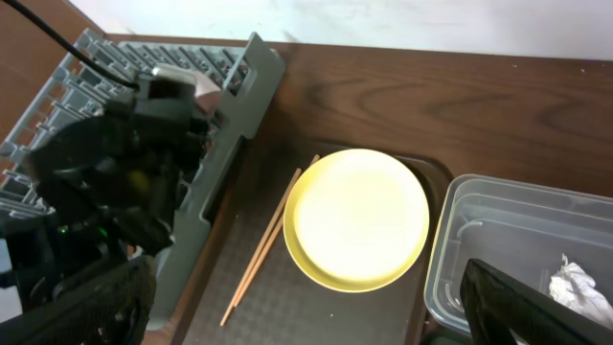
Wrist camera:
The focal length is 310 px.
How far forward until the jaws are level with the white tissue in inches? Number only.
5.8
how far is the white tissue off the gripper centerline, left or right in inches? Number only. Positive means right.
+10.0
Along the gripper frame's vertical axis, how far is the white tissue from where the gripper points in inches? Number only. Use signs: + is down.
+6.1
